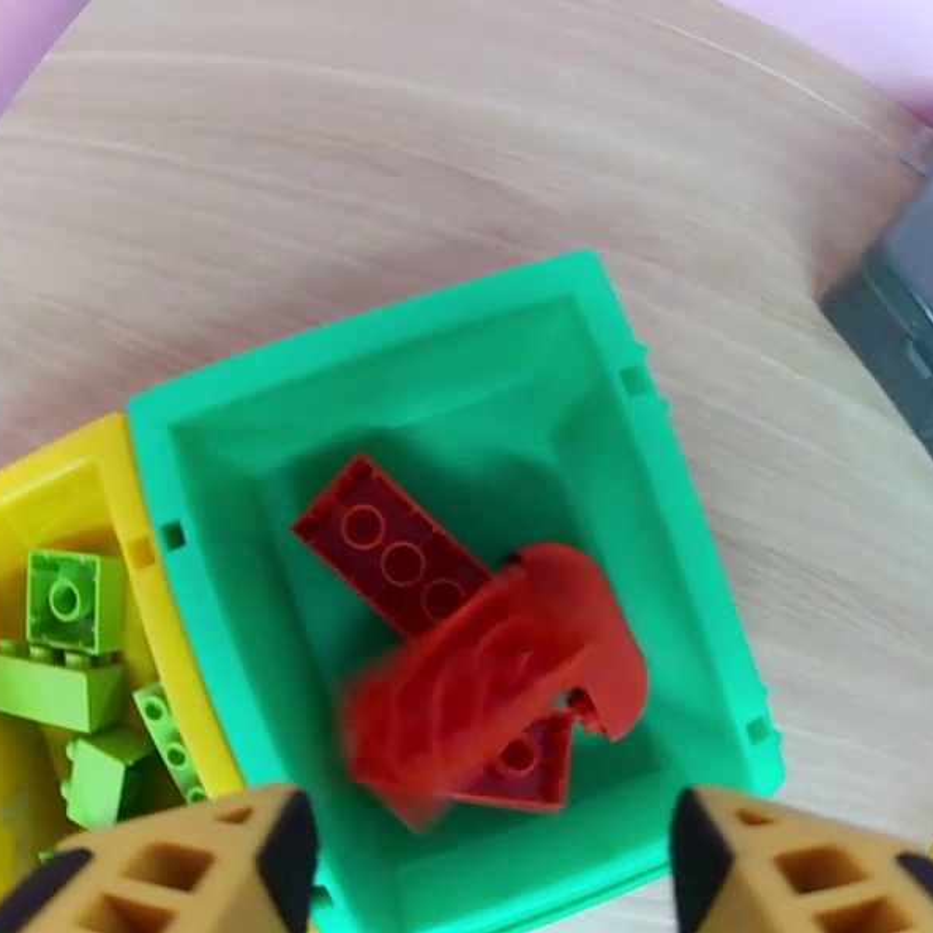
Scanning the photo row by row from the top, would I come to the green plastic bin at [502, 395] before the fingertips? Yes
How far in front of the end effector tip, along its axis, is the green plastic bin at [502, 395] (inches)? 6.1in
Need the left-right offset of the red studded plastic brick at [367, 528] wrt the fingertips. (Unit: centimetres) Left 3.8cm
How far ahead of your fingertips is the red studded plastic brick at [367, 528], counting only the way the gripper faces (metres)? 0.112m
